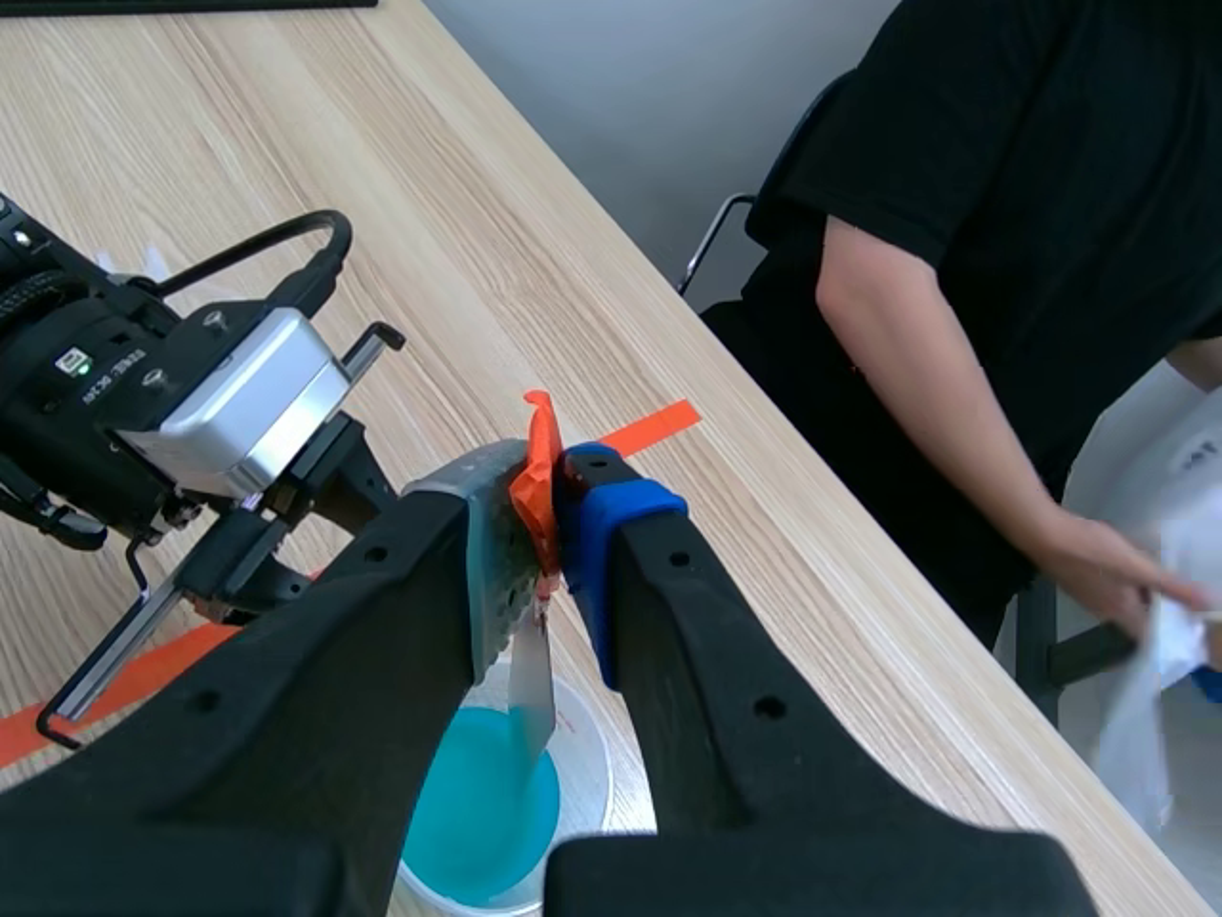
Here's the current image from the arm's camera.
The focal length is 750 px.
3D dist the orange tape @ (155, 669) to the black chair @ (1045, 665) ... 134.8 centimeters
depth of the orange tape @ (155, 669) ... 34.6 centimeters
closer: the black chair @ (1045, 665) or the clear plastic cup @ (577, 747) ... The clear plastic cup
